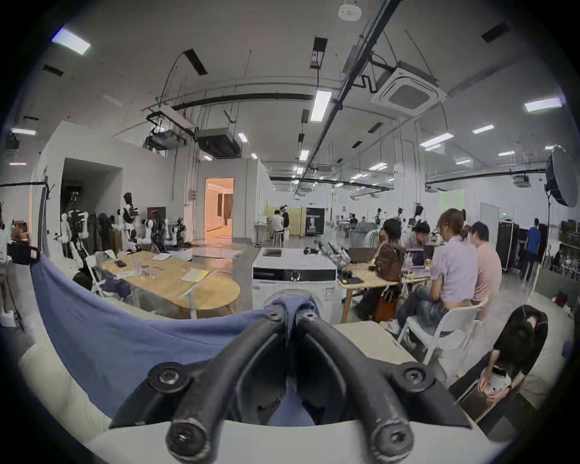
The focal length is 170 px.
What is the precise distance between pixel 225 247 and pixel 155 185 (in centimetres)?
312.6

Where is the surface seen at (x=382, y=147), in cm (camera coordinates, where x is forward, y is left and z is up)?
(612.0, -396.7, 363.1)

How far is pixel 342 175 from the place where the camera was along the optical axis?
8079mm

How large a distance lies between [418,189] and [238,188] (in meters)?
6.509

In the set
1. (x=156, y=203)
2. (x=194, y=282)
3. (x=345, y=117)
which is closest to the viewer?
(x=194, y=282)

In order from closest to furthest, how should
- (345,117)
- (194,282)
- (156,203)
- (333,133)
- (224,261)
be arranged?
(194,282), (224,261), (156,203), (345,117), (333,133)

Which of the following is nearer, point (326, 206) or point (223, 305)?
point (223, 305)

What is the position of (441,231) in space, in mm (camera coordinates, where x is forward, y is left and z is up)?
(931, -1107, 3)

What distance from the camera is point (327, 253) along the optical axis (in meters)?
1.415

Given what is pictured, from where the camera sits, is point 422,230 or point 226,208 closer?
point 422,230

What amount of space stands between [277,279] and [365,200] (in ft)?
23.375

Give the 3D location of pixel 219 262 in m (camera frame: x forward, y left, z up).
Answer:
(3.592, 1.568, -0.679)

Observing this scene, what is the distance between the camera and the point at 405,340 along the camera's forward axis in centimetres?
103.0

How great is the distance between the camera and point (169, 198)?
494.1 centimetres

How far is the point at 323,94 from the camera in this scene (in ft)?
8.015

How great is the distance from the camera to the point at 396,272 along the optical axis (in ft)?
3.614

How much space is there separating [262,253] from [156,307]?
1598 mm

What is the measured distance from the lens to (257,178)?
19.612ft

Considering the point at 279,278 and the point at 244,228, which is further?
the point at 244,228

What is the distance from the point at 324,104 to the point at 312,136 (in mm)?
5176

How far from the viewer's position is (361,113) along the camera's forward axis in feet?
16.667

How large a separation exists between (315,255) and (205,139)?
475.2cm

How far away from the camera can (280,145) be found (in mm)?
7590
